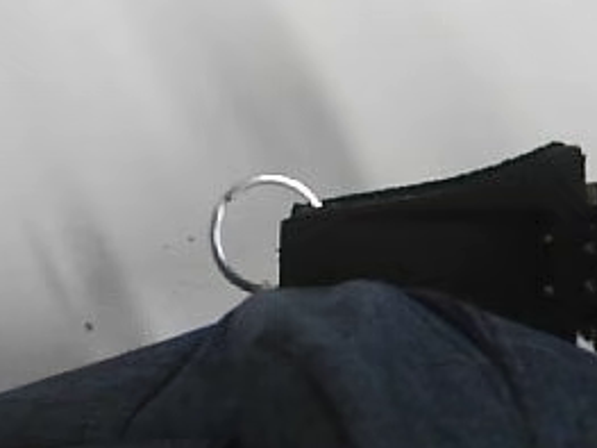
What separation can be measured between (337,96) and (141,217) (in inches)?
4.73

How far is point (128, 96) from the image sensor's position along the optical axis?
1.447ft

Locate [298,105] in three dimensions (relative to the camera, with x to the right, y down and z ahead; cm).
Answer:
(0.0, -5.1, 47.9)

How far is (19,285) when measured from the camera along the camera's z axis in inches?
15.01

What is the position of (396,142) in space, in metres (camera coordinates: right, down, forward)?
(0.043, -0.036, 0.494)

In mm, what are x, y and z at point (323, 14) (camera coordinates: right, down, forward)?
(12, -98, 516)

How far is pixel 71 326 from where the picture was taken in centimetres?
38.0

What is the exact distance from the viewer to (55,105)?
0.42 metres

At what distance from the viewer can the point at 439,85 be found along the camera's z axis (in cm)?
52.7

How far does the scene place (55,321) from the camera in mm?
379

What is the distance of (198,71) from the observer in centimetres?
46.4

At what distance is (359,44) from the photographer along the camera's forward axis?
518mm

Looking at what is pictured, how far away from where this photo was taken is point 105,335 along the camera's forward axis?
15.06 inches
